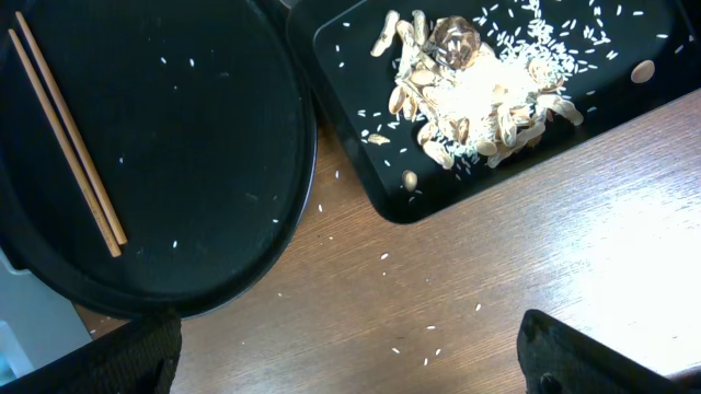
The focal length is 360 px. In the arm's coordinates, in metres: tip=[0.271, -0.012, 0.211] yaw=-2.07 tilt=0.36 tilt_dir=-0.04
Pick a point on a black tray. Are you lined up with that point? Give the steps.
Black tray: at (354, 87)
Spot straight below the gripper: (388, 215)
Offset right in the picture ≈ -0.031 m
Offset up in the picture ≈ 0.104 m
Picture right, in the arm's axes = (cos(yaw), sin(yaw)) = (cos(-2.07), sin(-2.07)) = (-0.479, -0.878)
Picture up, in the arm's axes = (-sin(yaw), cos(yaw)) = (0.878, -0.479)
Move = offset right * picture right + offset up * picture up = -0.031 * (-0.479, -0.878) + 0.104 * (0.878, -0.479) = (0.106, -0.023) m
Target = tip + move = (0.271, -0.012) + (0.106, -0.023) = (0.377, -0.035) m
Length of the move = sqrt(0.106^2 + (-0.023)^2) = 0.108 m
Lined up (within 0.02 m)? 0.108 >= 0.02, so no
